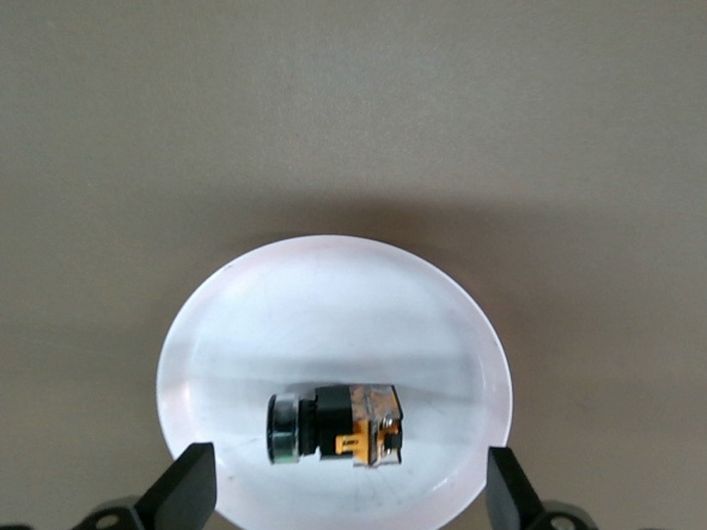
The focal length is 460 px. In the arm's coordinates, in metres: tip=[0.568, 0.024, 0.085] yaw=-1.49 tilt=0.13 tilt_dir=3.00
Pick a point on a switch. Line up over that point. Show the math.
Switch: pixel (336, 426)
Going straight down, the gripper lands at: (368, 360)
Gap right in the picture ≈ -0.014 m
Gap up in the picture ≈ -0.020 m
Picture right, in the arm's axes = (cos(yaw), sin(yaw)) = (cos(-1.49), sin(-1.49)) = (0.081, -0.997)
Picture up, in the arm's axes = (-sin(yaw), cos(yaw)) = (0.997, 0.081)
Move = gap right × picture right + gap up × picture up = -0.014 × (0.081, -0.997) + (-0.020) × (0.997, 0.081) = (-0.021, 0.012) m
Goal = tip + move = (0.568, 0.024) + (-0.021, 0.012) = (0.547, 0.036) m
Distance to move = √((-0.021)² + 0.012²) = 0.024 m
Already lined up (within 0.02 m)? 0.024 ≥ 0.02, so no
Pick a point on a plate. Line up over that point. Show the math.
Plate: pixel (336, 300)
Going straight down, the gripper lands at: (368, 360)
Gap right in the picture ≈ -0.015 m
Gap up in the picture ≈ 0.034 m
Picture right, in the arm's axes = (cos(yaw), sin(yaw)) = (cos(-1.49), sin(-1.49)) = (0.081, -0.997)
Picture up, in the arm's axes = (-sin(yaw), cos(yaw)) = (0.997, 0.081)
Move = gap right × picture right + gap up × picture up = -0.015 × (0.081, -0.997) + 0.034 × (0.997, 0.081) = (0.033, 0.018) m
Goal = tip + move = (0.568, 0.024) + (0.033, 0.018) = (0.601, 0.042) m
Distance to move = √(0.033² + 0.018²) = 0.038 m
Already lined up (within 0.02 m)? 0.038 ≥ 0.02, so no
